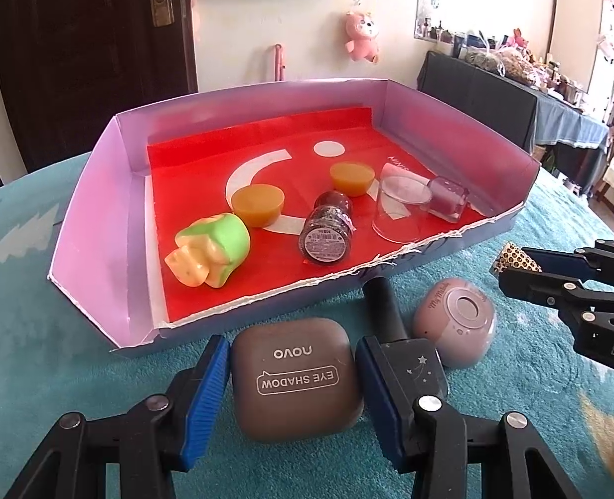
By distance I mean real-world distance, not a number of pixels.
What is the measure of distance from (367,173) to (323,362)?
178 mm

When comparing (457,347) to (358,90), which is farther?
(358,90)

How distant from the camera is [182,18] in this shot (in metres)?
0.619

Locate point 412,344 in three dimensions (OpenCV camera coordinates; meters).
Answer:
(0.049, 0.043, 0.130)

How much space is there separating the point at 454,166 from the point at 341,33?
3.752 ft

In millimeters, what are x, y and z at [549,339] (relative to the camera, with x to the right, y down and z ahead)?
(161, 56, 149)

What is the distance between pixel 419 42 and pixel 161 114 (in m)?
1.470

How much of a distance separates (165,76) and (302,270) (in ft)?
2.825

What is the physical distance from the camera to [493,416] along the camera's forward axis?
0.118 meters

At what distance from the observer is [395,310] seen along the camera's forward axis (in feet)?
0.495

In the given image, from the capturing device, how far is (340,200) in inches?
7.84

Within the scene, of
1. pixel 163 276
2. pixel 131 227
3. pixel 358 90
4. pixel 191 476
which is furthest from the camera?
pixel 358 90

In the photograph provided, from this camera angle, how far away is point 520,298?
145mm

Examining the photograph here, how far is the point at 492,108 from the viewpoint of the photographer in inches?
39.15

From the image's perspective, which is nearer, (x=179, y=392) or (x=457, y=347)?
(x=179, y=392)

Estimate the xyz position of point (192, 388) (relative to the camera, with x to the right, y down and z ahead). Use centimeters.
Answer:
(-3.3, 4.0, 7.9)

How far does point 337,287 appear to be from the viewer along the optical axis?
151 millimetres

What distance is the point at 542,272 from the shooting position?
13.2 cm

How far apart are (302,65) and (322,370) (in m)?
1.300

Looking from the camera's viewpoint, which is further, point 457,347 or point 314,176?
point 314,176

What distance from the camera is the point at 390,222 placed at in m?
0.221

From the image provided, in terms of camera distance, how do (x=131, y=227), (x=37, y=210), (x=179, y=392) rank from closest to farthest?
(x=179, y=392) → (x=131, y=227) → (x=37, y=210)

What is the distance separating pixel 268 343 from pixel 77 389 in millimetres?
114
